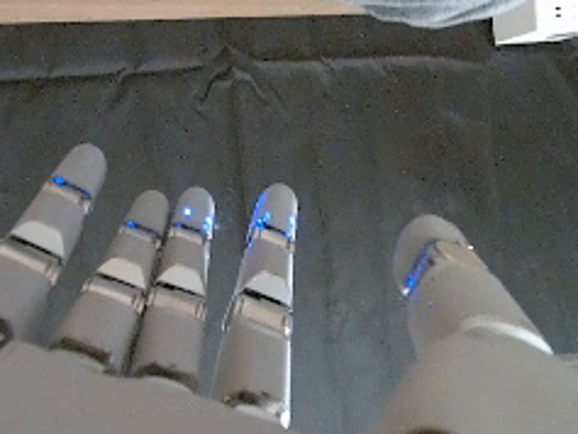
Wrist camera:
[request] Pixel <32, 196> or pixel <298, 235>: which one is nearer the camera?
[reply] pixel <32, 196>
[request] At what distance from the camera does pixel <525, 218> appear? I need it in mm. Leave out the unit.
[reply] 855
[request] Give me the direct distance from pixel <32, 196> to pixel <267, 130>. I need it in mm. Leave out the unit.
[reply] 269
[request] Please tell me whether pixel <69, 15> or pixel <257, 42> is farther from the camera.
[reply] pixel <257, 42>
